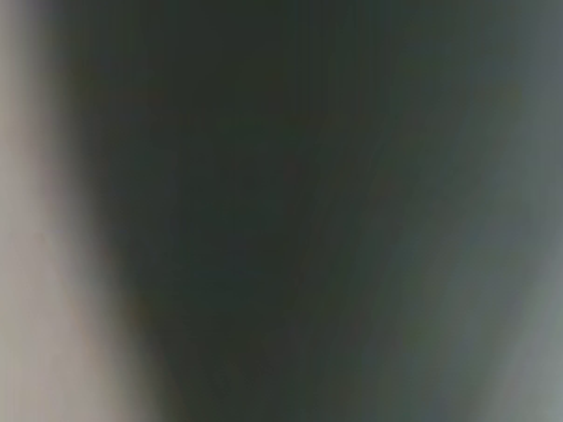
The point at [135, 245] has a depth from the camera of 0.047 m.
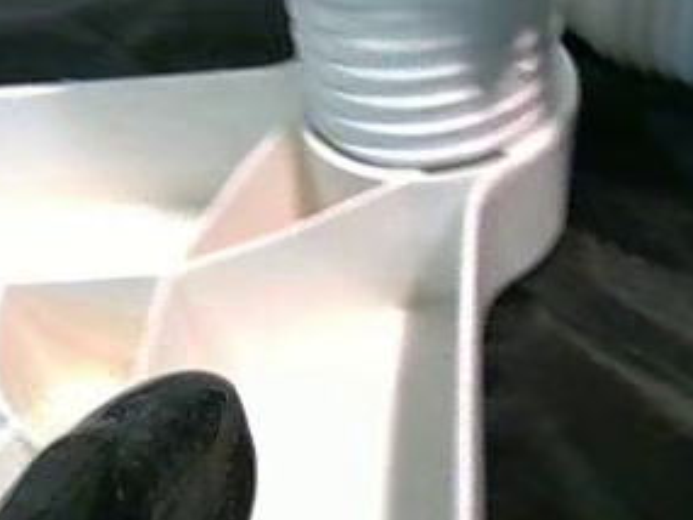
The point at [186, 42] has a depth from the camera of 0.228 m.
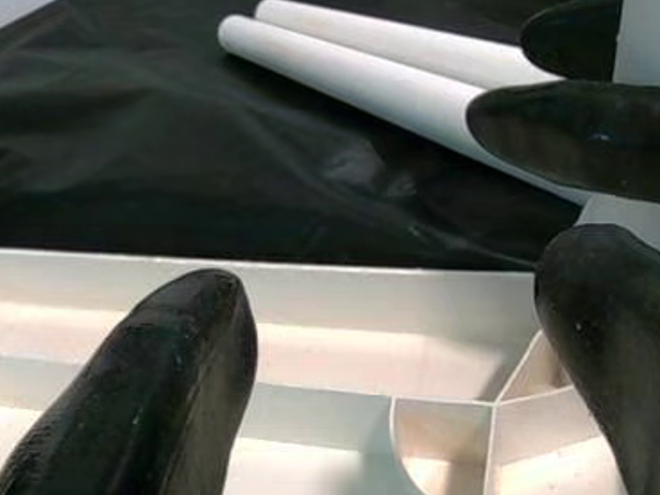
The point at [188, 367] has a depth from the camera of 0.076 m.
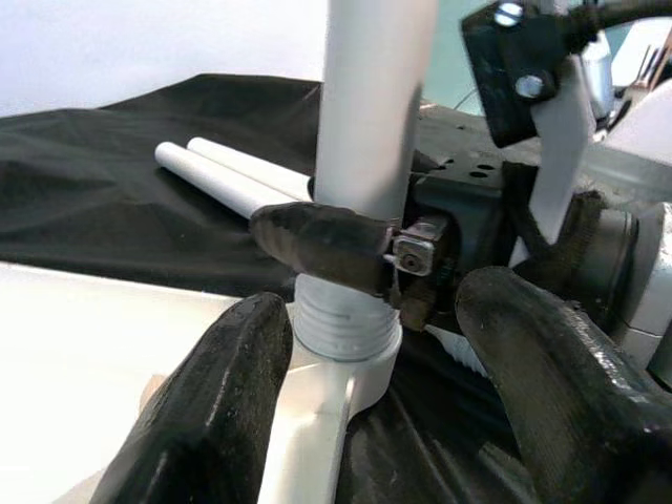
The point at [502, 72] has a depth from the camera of 0.110 m.
